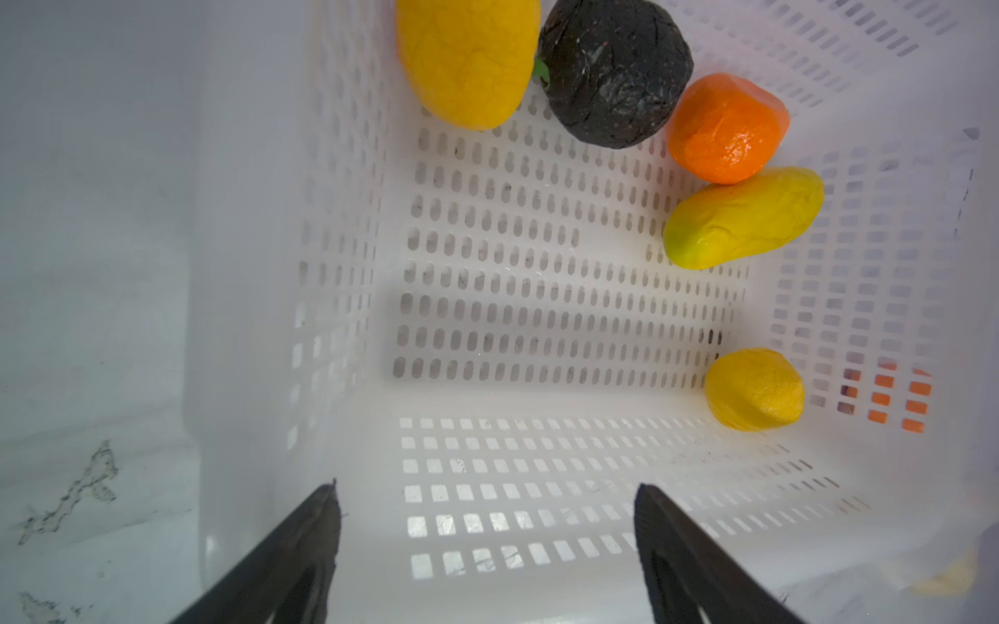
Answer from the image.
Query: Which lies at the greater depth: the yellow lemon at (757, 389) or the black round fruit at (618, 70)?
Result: yellow lemon
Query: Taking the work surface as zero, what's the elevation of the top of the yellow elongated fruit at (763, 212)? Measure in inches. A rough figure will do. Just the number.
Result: 2
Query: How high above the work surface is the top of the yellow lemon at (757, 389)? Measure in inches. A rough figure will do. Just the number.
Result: 2
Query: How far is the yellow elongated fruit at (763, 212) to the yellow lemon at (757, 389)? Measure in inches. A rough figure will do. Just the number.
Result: 4
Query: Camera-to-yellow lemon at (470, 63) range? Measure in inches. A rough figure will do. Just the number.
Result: 6
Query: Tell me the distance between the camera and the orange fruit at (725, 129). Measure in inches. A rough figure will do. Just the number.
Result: 8
